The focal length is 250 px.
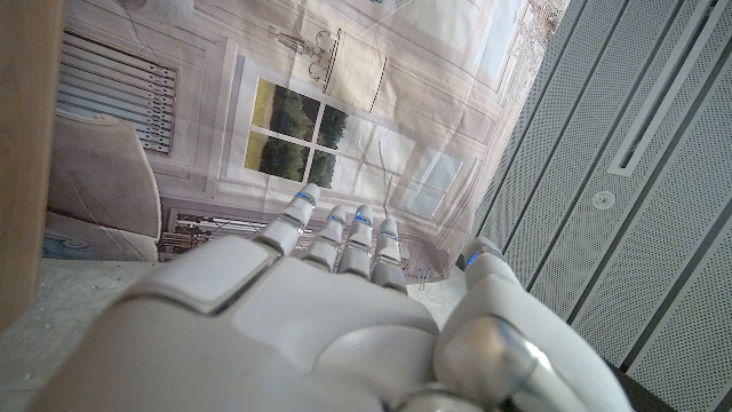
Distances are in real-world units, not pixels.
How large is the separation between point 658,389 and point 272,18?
150.4 cm

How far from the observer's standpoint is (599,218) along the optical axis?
1.087 metres

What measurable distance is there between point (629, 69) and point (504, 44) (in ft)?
3.210

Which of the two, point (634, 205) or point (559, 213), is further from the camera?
point (559, 213)

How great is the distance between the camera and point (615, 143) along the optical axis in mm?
1087

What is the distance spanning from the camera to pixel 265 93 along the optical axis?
48.7 cm

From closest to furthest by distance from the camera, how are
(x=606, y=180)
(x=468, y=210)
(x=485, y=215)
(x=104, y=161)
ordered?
1. (x=104, y=161)
2. (x=468, y=210)
3. (x=606, y=180)
4. (x=485, y=215)

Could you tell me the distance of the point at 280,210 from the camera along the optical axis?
57.9 centimetres

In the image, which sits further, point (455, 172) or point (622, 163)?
point (622, 163)

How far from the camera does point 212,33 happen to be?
16.85 inches

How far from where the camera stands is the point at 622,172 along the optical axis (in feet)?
3.444

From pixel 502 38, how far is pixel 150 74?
695mm

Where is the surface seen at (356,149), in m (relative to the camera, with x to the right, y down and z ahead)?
(-0.034, -0.142, 0.596)

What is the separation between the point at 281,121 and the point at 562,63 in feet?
4.985

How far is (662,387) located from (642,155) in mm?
780

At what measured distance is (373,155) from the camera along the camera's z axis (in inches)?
24.16

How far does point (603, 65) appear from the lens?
117.0cm

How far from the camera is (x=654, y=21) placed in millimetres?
1052

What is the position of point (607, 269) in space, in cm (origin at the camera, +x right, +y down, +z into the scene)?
(96.4, 20.4, 103.3)

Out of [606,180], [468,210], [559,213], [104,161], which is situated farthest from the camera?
[559,213]

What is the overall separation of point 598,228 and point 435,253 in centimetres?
82.8

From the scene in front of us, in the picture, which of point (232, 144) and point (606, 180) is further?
point (606, 180)

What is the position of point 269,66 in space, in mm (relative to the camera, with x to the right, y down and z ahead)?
(-189, -255, 474)
